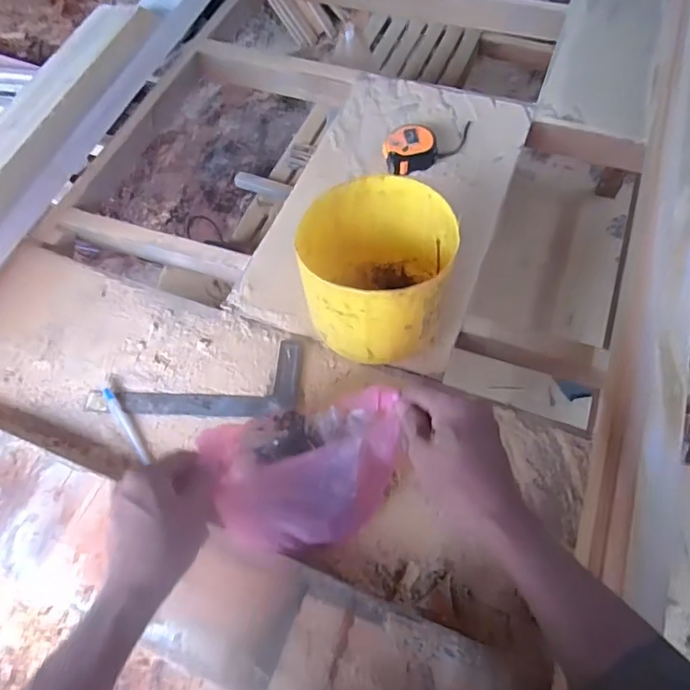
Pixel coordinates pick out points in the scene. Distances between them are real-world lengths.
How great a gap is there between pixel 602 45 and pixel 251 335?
85.2 cm

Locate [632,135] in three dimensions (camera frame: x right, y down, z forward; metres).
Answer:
(0.435, -0.317, 0.812)

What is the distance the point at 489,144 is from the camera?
828 mm

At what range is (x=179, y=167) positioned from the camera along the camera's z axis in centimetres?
198.2

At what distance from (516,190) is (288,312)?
1.494 metres

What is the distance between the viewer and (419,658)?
47.3 centimetres

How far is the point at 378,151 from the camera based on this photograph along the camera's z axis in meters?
0.842

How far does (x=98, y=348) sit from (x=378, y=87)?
0.623 meters

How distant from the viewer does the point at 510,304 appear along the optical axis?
1.761 meters

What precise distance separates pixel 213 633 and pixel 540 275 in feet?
5.105

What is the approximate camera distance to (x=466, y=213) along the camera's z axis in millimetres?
750

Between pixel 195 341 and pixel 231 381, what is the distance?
0.078 metres

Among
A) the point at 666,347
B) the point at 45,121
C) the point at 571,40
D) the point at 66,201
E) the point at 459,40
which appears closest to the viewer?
the point at 666,347

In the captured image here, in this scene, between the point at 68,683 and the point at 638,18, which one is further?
the point at 638,18

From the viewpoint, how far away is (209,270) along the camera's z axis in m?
0.762

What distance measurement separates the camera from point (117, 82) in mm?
837

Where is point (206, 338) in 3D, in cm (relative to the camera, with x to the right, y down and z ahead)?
(-17.4, -0.8, 67.6)

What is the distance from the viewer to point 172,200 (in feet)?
6.226

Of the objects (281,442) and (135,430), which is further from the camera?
(135,430)

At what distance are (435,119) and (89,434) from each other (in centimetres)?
68.9

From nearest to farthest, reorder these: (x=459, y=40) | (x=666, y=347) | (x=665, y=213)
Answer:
(x=666, y=347)
(x=665, y=213)
(x=459, y=40)

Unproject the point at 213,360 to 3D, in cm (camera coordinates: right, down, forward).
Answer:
(-16.2, 1.9, 66.0)

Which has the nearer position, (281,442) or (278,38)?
(281,442)
